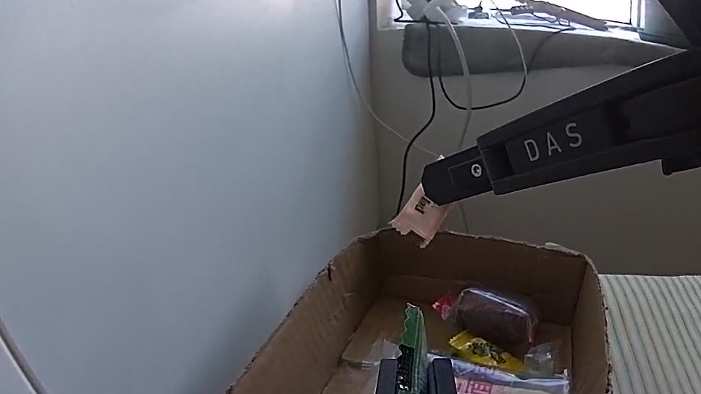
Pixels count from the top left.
Query: If a marble started at the cardboard box at (596, 349) and rolled straight toward the left edge of the photo, would it cross the photo's centre line?
Result: yes
Query: For the longest reach from an image edge to the dark cake, should the arm enter from the left or right edge?
Result: left
Query: In a selfie-style mirrored version of this photo, is the cardboard box at (596, 349) on the left side?
Result: yes
Query: To tow the dark cake toward the nearer side edge of the picture, do you pull it right?
Result: yes
Query: Suppose a cable pulls the dark cake and the thin packet at (413, 356) toward the lens at the same speed. Does the dark cake arrive first?
Result: no
Query: Switching sharp focus from the dark cake to the thin packet at (413, 356), should the focus distance move nearer or farther?
Result: nearer
